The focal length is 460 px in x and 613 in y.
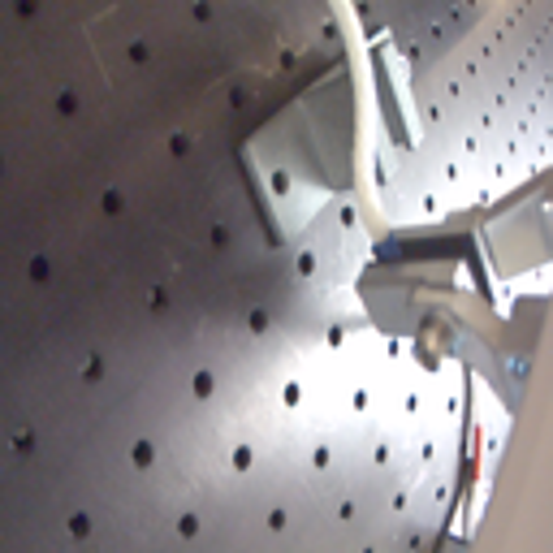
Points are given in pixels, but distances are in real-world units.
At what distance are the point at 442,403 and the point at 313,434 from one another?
0.279 feet

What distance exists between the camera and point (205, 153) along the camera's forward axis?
0.135 metres

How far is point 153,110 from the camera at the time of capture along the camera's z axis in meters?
0.125

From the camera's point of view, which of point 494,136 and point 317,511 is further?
point 494,136

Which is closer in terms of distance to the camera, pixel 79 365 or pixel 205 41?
pixel 79 365

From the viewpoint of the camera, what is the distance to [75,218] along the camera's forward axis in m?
0.112

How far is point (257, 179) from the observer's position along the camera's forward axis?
0.144m

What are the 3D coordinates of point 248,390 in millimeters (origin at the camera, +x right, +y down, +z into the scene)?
(-10, 27, 146)

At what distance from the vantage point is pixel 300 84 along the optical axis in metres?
0.157

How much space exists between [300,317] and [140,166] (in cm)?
6.7

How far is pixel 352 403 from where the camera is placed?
174 millimetres

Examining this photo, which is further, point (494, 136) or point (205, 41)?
point (494, 136)

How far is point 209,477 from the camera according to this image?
0.137m

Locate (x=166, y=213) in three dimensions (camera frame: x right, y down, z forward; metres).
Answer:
(-0.033, -0.014, 0.128)

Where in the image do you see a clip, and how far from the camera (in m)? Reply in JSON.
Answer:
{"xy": [326, 149], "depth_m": 0.155}

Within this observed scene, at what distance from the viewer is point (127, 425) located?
12.1 cm

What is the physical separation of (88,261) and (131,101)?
0.119 ft

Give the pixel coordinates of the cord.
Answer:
[360,131]

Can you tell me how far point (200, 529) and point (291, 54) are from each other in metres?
0.126
